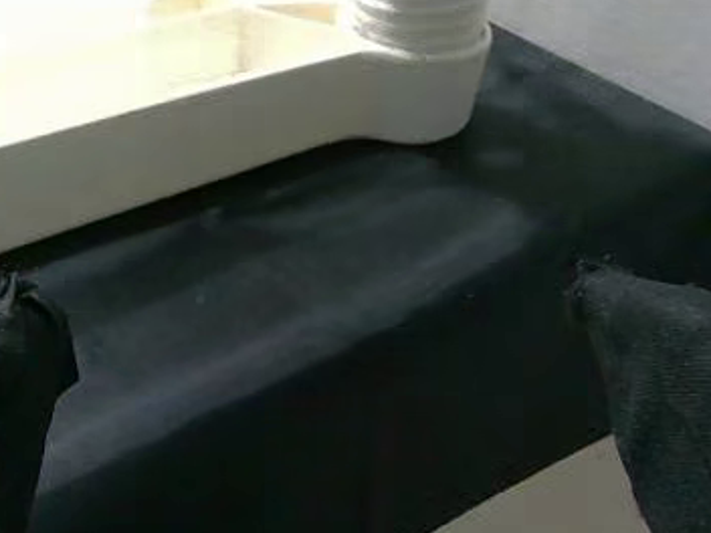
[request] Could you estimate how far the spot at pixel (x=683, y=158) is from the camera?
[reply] Its depth is about 0.343 meters.
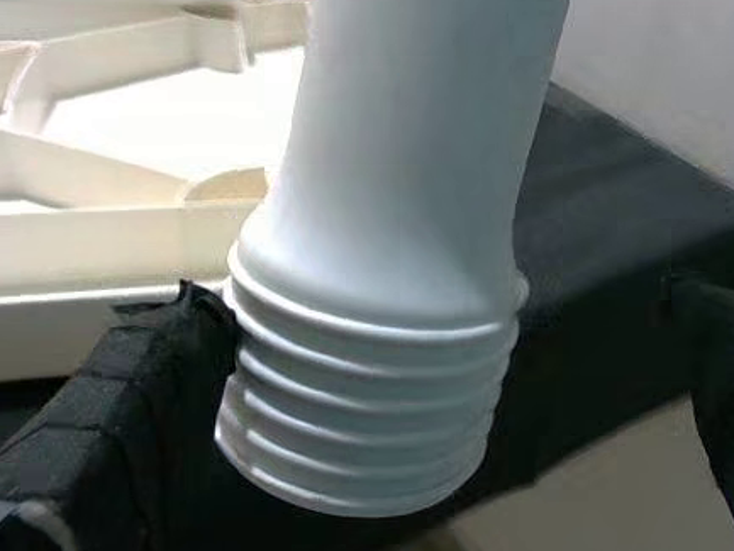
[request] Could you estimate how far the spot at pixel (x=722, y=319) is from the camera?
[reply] Its depth is about 0.086 meters.
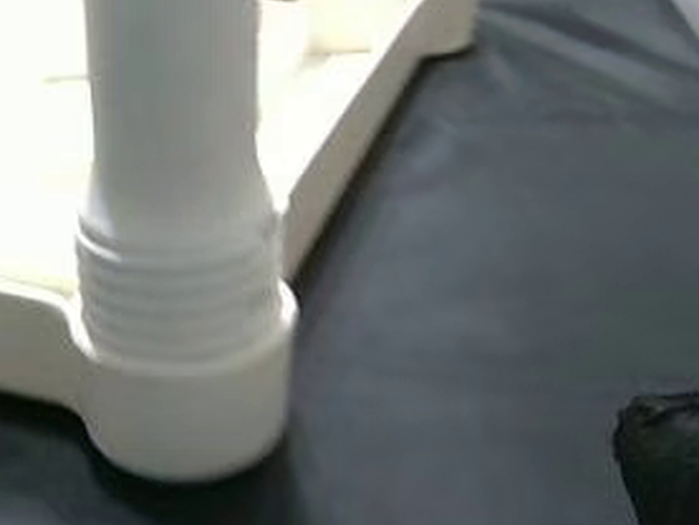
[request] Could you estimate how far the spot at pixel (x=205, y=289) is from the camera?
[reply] Its depth is about 0.228 meters.
